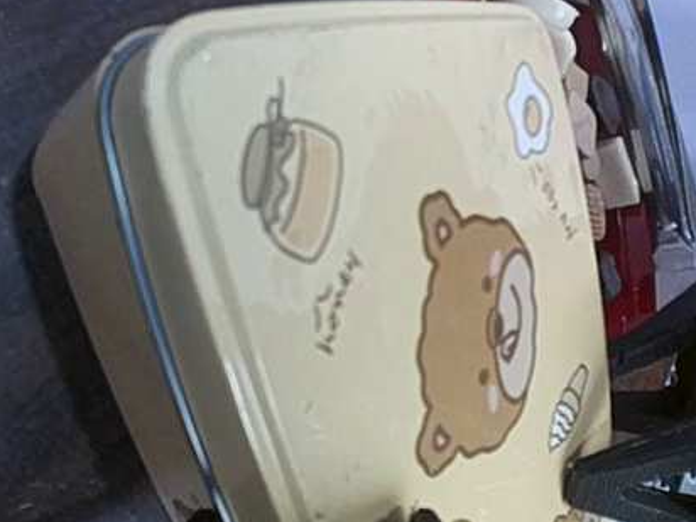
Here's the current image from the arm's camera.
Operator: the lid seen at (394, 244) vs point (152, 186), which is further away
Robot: Looks like the lid seen at (394, 244).
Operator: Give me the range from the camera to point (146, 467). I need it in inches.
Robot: Estimated at 4.7 inches.
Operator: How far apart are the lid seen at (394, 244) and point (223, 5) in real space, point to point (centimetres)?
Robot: Roughly 9.4 centimetres in a straight line.
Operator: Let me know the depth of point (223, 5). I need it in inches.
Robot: Its depth is about 5.6 inches.
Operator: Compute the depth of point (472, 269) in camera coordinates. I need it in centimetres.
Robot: Estimated at 10.9 centimetres.
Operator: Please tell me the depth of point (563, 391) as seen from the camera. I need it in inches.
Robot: It's about 5.5 inches away.
